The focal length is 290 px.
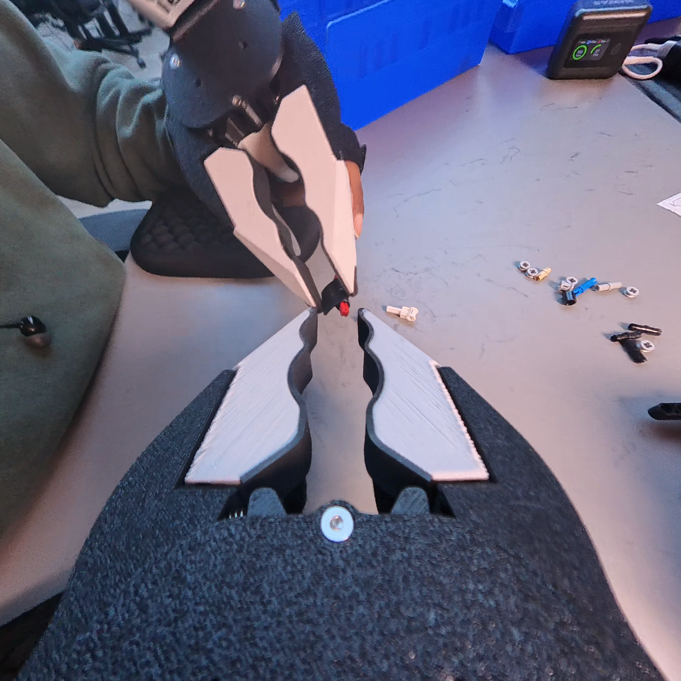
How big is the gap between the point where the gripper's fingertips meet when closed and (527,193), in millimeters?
248

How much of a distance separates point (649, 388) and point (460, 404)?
182 millimetres

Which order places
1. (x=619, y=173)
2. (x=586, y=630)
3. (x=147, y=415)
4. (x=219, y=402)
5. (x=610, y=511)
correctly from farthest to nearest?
(x=619, y=173) → (x=147, y=415) → (x=610, y=511) → (x=219, y=402) → (x=586, y=630)

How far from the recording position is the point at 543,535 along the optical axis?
0.177ft

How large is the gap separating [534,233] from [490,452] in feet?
0.828

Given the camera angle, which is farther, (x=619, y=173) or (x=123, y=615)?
(x=619, y=173)

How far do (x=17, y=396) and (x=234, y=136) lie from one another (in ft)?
0.667

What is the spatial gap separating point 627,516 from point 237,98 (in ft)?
0.960

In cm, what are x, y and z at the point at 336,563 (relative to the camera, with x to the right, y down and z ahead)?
(-0.1, 3.7, 4.7)

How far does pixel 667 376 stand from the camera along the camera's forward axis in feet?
0.585

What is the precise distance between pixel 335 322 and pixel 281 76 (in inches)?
5.75

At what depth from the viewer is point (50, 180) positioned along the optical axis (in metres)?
0.283

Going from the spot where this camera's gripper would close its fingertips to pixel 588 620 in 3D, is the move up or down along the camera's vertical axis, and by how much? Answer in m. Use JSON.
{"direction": "down", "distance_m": 0.058}

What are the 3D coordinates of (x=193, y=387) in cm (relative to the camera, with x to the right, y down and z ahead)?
(-10.8, 3.4, 21.1)

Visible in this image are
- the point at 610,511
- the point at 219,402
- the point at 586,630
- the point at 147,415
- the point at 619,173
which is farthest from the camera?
the point at 619,173

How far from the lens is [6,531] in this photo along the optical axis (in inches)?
6.91

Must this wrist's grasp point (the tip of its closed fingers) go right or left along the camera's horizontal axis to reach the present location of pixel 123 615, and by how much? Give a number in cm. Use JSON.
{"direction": "left", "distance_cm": 3.1}

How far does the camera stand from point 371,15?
270 millimetres

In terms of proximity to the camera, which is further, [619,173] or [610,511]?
[619,173]

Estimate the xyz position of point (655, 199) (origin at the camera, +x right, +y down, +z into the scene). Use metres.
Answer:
(0.277, -0.124, 0.251)

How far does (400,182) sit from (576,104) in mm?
242

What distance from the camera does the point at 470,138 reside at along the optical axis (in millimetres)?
326

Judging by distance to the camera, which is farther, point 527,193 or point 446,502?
point 527,193

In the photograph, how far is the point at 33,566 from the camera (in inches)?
6.51

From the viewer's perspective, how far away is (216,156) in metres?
0.154

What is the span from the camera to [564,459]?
16.3cm

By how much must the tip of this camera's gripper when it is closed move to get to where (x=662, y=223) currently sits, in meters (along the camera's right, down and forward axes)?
(0.266, -0.082, 0.084)
